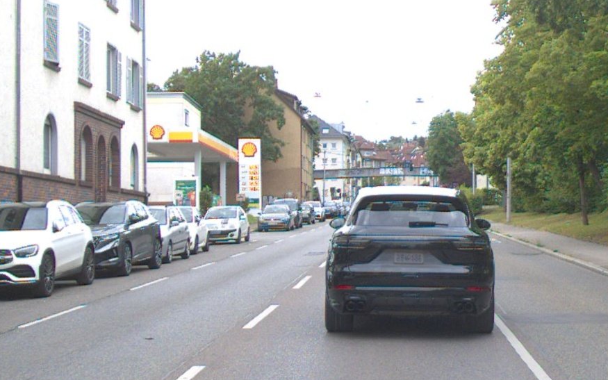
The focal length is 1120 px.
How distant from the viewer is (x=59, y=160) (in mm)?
35138

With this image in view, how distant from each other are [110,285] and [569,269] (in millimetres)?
10176

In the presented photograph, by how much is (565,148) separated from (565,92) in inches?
205

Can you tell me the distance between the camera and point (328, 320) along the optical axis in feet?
47.2

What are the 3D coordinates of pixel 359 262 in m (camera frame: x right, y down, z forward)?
(0.60, 0.75, 12.19)

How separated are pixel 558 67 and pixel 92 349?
2484 centimetres

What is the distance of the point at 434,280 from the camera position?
12.0 meters

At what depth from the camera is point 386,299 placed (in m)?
12.0

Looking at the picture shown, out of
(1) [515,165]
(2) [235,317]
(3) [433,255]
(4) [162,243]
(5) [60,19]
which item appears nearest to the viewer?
(3) [433,255]

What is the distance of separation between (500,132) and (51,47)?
32847mm

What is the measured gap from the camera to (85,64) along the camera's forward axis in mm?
38007

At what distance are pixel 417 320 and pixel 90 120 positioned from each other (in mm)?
27266

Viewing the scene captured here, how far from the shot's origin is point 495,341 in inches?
481

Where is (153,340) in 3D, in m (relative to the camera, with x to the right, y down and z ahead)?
(-1.68, 1.61, 12.85)

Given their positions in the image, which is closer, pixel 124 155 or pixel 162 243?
pixel 162 243

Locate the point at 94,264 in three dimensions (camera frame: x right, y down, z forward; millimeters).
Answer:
(-4228, 1449, 23470)

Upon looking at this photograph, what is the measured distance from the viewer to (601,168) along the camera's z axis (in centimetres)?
5451

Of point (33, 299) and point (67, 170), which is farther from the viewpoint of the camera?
point (67, 170)

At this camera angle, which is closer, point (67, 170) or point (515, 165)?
point (67, 170)

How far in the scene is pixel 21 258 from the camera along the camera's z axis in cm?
1979

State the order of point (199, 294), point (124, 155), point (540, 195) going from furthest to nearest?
point (540, 195)
point (124, 155)
point (199, 294)

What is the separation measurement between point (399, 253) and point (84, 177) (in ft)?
89.9

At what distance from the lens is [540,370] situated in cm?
1007
